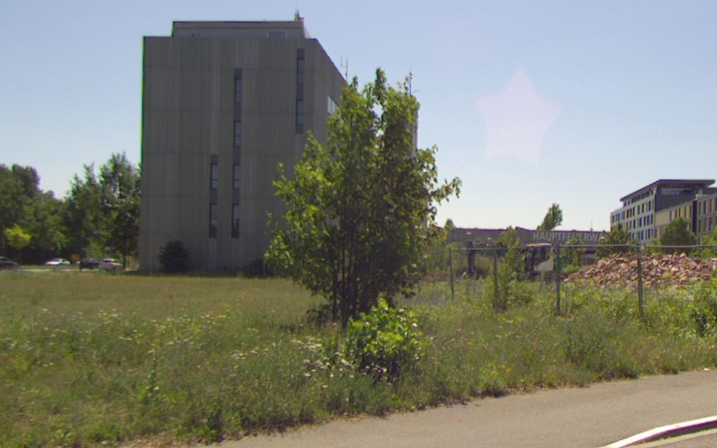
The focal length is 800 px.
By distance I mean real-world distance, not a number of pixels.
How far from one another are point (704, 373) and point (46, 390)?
8469 millimetres

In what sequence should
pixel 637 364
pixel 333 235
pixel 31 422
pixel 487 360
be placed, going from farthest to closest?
pixel 333 235 → pixel 637 364 → pixel 487 360 → pixel 31 422

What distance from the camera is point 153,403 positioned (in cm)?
745

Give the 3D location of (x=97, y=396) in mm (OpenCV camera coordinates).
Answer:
(-2533, 1642, 8102)

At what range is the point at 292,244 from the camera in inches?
661

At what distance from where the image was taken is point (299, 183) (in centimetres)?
1646

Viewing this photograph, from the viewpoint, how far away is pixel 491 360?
983 centimetres

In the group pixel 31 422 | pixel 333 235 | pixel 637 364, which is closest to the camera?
pixel 31 422

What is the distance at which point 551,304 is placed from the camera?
2020cm

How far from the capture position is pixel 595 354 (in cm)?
1050

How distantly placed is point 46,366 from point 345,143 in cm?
787

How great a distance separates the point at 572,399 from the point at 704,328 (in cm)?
685

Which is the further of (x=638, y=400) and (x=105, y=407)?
(x=638, y=400)

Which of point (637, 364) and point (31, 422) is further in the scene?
point (637, 364)

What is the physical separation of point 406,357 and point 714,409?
3.48 metres

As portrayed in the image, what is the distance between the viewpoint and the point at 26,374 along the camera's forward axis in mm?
9510

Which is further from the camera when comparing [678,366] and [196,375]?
[678,366]

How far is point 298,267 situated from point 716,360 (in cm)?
825

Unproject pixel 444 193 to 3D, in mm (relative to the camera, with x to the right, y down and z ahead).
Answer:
(1836, -620, 16653)

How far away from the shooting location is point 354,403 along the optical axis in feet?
26.4

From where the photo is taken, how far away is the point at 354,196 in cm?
1801

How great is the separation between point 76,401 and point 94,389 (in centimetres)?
61

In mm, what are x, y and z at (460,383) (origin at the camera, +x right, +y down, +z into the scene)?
(1159, 1738, 8857)
